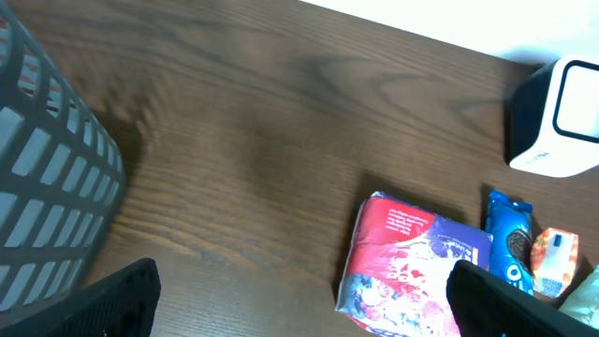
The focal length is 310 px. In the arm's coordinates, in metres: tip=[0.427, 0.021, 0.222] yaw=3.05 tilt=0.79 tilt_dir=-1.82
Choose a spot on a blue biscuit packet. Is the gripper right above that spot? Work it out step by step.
Blue biscuit packet: at (508, 214)
Spot straight below the gripper: (265, 271)
Gap right in the image ≈ 0.265 m
Gap up in the image ≈ 0.062 m
Image right, in the arm's axes = (cos(yaw), sin(yaw)) = (cos(3.05), sin(3.05)) = (-0.996, 0.091)
Image up, in the arm's axes = (-sin(yaw), cos(yaw)) = (-0.091, -0.996)
Move = gap right × image right + gap up × image up = 0.265 × (-0.996, 0.091) + 0.062 × (-0.091, -0.996) = (-0.270, -0.038) m
Goal = tip + move = (0.427, 0.021) + (-0.270, -0.038) = (0.157, -0.017) m
Distance to move = √((-0.270)² + (-0.038)²) = 0.273 m
Lined up (within 0.02 m)? 0.273 ≥ 0.02, so no
